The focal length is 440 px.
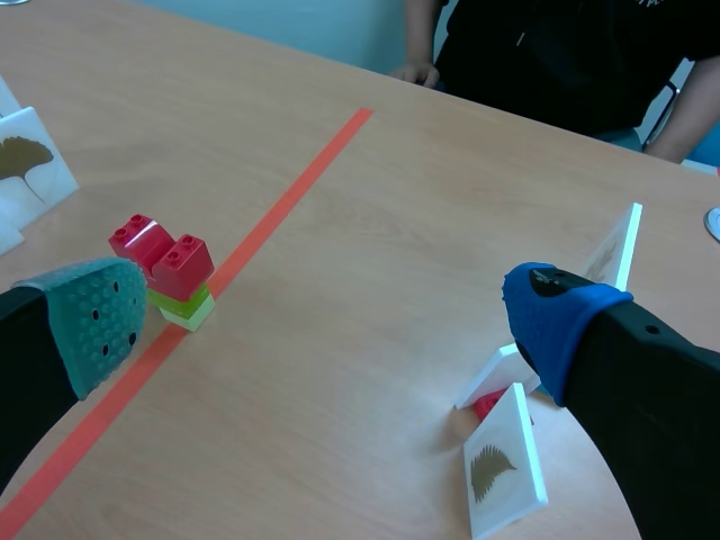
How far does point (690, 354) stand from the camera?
0.212 feet

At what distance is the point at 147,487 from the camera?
1.011 feet

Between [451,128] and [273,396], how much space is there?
1.418 feet

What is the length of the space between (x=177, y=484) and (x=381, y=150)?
1.395 ft

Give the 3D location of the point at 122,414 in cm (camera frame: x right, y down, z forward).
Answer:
(-19.0, 11.3, 33.7)

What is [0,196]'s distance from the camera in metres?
0.41

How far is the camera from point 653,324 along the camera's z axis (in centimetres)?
7.6

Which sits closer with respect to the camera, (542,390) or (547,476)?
(547,476)

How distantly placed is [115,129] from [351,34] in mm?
714

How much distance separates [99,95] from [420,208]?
1.527 feet

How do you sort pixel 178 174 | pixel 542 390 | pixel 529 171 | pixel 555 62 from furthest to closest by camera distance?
pixel 555 62 > pixel 529 171 > pixel 178 174 > pixel 542 390

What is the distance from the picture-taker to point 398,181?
0.53 m

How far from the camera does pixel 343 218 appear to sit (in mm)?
485

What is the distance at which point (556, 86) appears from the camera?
732 mm

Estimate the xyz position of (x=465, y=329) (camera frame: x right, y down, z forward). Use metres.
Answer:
(0.091, 0.057, 0.411)

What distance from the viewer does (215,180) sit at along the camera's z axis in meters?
0.51

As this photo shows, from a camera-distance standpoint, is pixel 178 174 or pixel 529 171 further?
pixel 529 171

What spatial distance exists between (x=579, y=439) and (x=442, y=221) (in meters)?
0.25

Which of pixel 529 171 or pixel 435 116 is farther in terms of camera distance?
pixel 435 116

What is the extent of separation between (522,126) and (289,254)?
0.40m

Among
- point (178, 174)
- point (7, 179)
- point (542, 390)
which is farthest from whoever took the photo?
point (178, 174)

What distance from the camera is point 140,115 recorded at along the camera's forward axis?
57.0 centimetres

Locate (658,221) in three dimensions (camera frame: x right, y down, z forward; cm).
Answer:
(35.1, -5.7, 52.3)
